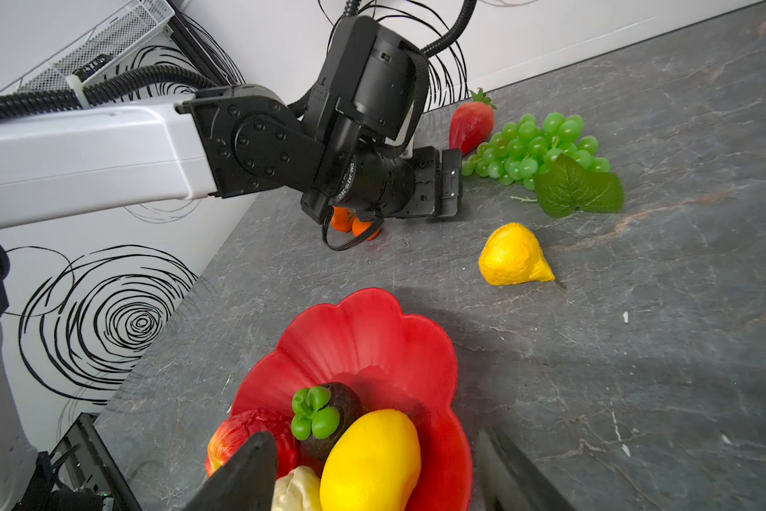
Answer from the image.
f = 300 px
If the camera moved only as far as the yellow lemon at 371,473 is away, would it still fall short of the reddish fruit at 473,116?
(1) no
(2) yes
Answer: 2
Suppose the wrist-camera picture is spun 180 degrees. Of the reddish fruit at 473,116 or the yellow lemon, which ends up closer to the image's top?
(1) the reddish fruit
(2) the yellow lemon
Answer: 2
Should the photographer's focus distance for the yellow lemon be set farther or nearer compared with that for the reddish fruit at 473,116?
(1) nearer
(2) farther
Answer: 1
